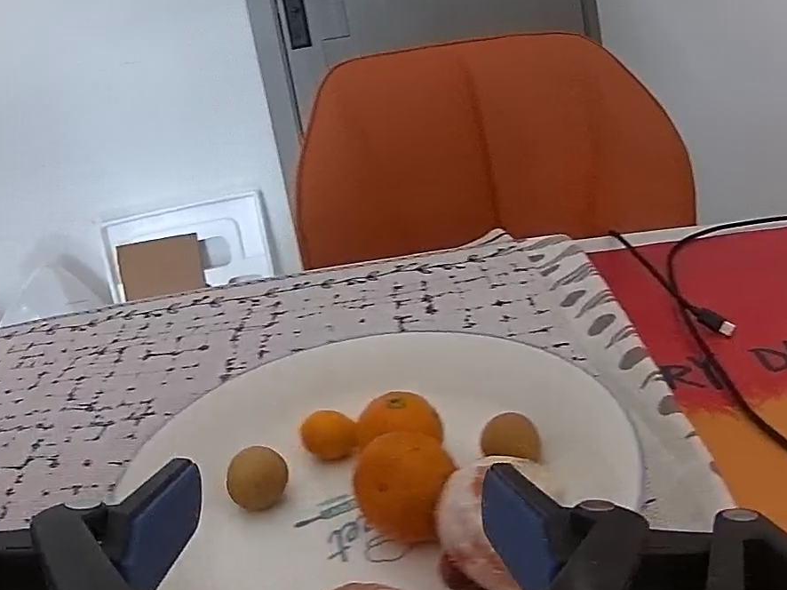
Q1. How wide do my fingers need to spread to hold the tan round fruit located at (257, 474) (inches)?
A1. 1.0 in

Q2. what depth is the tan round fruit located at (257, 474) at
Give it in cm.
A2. 27.8 cm

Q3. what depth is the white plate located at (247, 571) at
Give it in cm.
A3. 24.6 cm

